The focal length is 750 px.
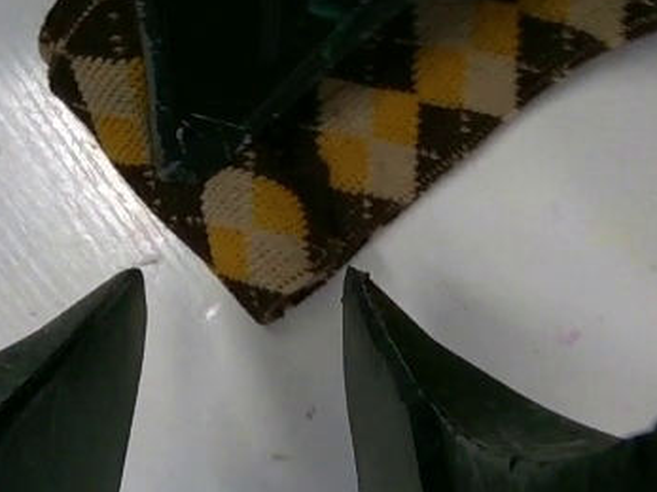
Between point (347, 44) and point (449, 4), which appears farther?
point (449, 4)

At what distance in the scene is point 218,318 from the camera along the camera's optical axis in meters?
0.19

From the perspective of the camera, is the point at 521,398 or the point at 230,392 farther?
the point at 230,392

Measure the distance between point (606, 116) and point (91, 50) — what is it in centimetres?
12.6

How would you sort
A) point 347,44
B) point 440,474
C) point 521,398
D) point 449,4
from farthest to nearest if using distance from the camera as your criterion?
point 449,4 → point 347,44 → point 521,398 → point 440,474

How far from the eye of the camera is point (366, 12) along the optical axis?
0.460 feet

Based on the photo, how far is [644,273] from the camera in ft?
0.59

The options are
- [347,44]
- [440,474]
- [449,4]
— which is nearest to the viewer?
[440,474]

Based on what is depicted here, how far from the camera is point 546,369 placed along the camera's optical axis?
0.605ft

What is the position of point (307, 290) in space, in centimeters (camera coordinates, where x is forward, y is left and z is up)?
(18.5, 0.5, -1.1)

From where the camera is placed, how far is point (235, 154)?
0.16m

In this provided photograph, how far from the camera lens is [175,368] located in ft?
0.62

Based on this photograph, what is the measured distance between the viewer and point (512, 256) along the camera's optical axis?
18.3cm

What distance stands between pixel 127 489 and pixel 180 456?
0.055 feet

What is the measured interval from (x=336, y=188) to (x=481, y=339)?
0.05 meters

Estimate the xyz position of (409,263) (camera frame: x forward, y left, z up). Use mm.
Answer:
(184, -20, -4)

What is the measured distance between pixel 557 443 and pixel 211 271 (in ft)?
0.42

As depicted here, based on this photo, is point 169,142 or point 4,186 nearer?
point 169,142

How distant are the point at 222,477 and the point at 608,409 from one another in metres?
0.10

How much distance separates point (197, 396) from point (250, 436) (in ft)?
0.06

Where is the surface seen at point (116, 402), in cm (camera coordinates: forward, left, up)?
(12.3, 3.5, -2.6)

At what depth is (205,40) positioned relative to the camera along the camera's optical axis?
0.471ft

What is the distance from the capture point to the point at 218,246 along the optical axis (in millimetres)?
183
